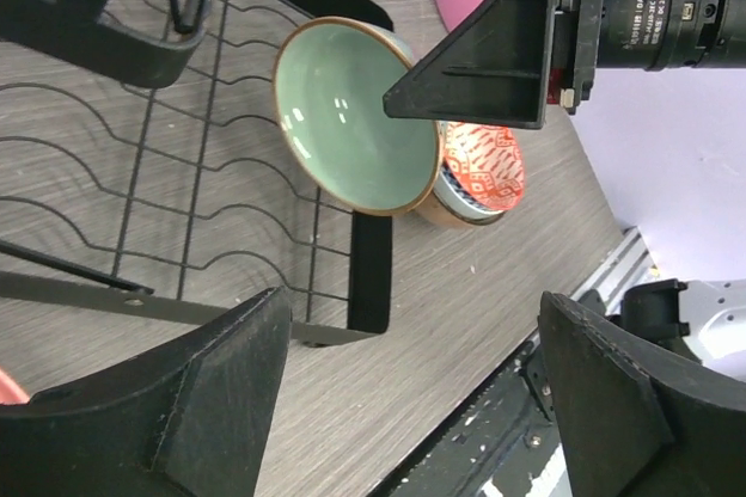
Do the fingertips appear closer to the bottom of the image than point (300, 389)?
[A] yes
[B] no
[B]
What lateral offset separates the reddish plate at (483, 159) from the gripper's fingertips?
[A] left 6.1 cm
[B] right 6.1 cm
[B]
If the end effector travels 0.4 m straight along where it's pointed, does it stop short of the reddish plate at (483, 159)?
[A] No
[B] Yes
[A]
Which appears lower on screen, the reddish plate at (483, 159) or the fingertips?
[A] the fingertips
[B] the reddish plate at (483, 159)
[A]
